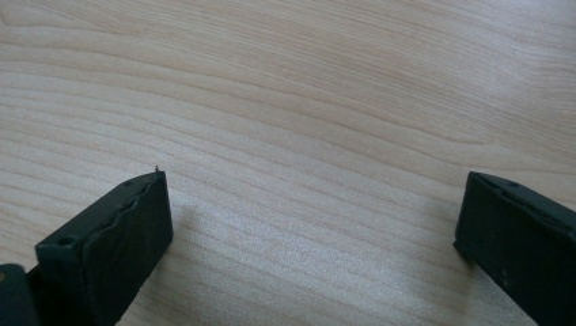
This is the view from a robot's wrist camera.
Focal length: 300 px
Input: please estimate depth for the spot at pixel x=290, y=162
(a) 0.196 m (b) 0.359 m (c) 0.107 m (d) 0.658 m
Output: c
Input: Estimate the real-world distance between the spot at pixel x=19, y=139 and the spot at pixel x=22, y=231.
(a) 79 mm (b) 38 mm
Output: b
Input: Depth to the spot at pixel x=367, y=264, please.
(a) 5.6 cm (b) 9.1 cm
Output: b
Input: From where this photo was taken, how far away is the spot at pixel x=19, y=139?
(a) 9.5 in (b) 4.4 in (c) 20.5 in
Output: b
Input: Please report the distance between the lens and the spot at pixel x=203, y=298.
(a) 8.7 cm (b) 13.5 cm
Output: a
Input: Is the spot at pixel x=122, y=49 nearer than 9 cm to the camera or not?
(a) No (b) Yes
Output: a
